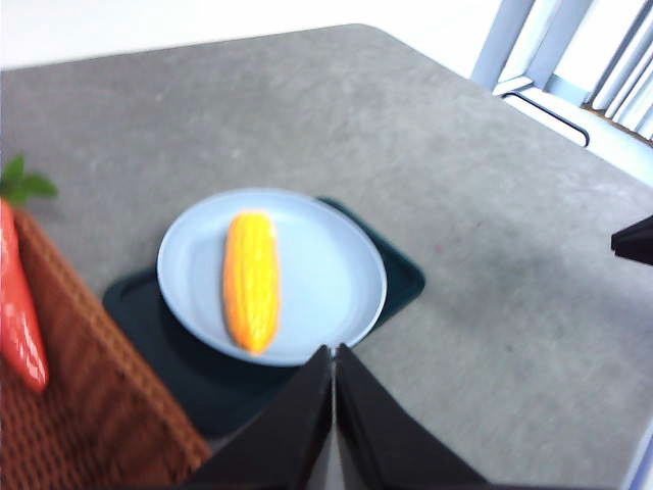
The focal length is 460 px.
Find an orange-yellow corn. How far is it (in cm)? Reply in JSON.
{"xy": [252, 279], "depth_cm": 38.0}
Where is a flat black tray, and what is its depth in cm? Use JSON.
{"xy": [153, 328], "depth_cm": 37.1}
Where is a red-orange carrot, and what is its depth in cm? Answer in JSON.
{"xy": [19, 306], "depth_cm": 30.9}
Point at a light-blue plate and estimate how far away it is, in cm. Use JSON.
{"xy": [328, 275], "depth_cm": 45.4}
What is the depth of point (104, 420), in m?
0.288
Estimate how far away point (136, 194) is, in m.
0.480
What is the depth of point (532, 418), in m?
0.397
